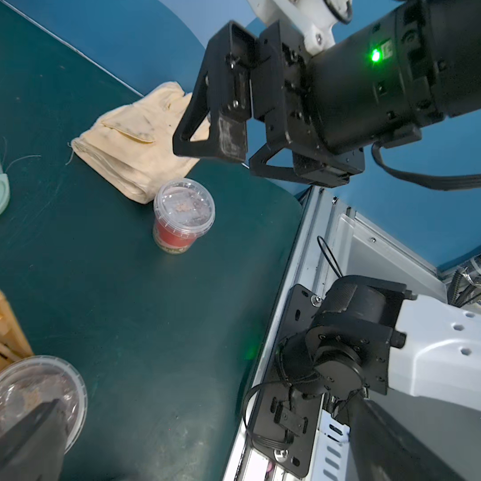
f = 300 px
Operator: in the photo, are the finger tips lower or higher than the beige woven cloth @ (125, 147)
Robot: Lower.
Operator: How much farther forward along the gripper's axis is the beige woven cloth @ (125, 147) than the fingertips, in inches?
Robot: 13.6 in.
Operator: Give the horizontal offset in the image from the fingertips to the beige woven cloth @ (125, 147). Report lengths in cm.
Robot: Left: 10.9 cm.
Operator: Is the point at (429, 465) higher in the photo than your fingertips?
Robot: No.
